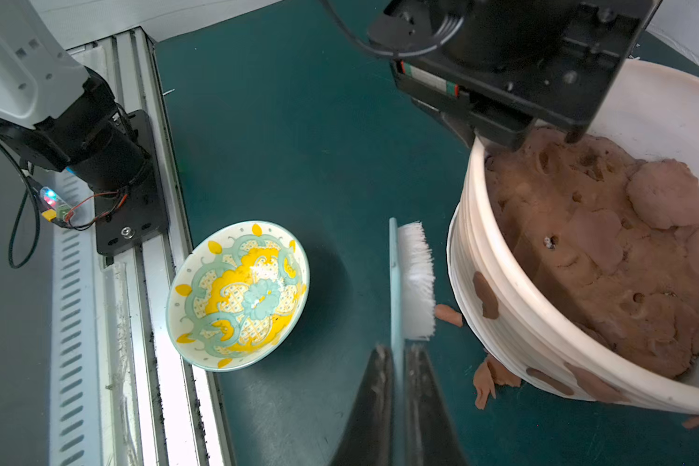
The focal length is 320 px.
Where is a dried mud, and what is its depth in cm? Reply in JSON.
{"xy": [486, 295], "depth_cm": 19.3}
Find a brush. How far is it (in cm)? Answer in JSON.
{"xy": [414, 281], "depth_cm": 10.3}
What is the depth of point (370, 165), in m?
0.413
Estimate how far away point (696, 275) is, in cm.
21.2
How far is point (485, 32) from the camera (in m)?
0.120
